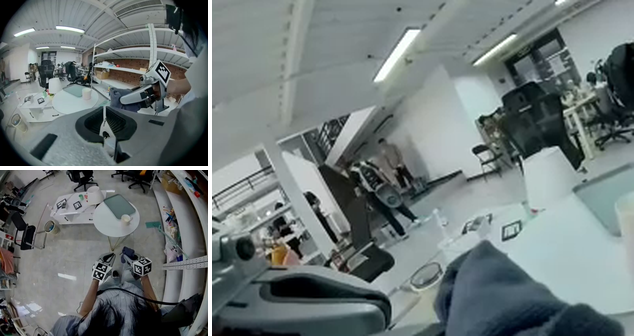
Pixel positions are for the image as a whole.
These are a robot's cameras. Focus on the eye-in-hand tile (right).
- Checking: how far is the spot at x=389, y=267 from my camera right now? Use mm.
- Somewhere near 1693 mm.
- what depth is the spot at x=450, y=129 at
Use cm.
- 494.0 cm, roughly.
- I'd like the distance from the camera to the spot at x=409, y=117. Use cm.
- I'd estimate 543.7 cm.
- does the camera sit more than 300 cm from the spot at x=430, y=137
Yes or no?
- Yes.
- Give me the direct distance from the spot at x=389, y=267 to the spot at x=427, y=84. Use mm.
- I get 4188 mm.
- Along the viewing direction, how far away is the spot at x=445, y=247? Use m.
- 1.425 m.
